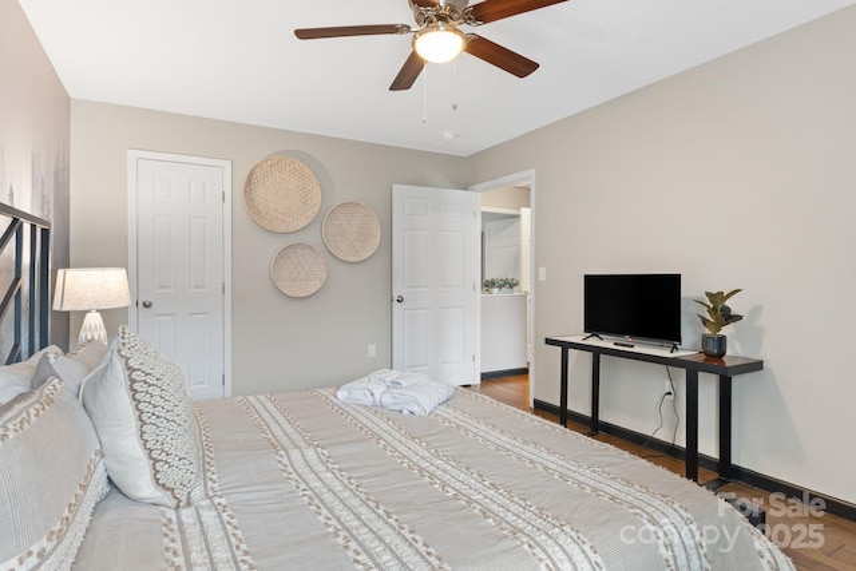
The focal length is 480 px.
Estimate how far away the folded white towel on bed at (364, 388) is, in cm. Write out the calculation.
Opposite edges: (336, 391), (380, 398)
Real span ≈ 21.4 cm
Span in the image = sqrt((380 - 336)^2 + (398 - 391)^2) = 45 px
Depth = focal length * real span / span in the image = 480 * 21.4 / 45 = 228.3 cm
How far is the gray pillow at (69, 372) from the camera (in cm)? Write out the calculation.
Opposite edges: (31, 388), (107, 345)
Real span ≈ 25.1 cm
Span in the image = sqrt((107 - 31)^2 + (388 - 345)^2) = 87 px
Depth = focal length * real span / span in the image = 480 * 25.1 / 87 = 138.5 cm
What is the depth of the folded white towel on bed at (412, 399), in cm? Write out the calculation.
Opposite edges: (379, 404), (454, 391)
Real span ≈ 34.6 cm
Span in the image = sqrt((454 - 379)^2 + (404 - 391)^2) = 76 px
Depth = focal length * real span / span in the image = 480 * 34.6 / 76 = 218.5 cm
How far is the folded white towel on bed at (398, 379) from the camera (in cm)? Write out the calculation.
Opposite edges: (369, 377), (428, 380)
Real span ≈ 29.9 cm
Span in the image = sqrt((428 - 369)^2 + (380 - 377)^2) = 59 px
Depth = focal length * real span / span in the image = 480 * 29.9 / 59 = 243.3 cm
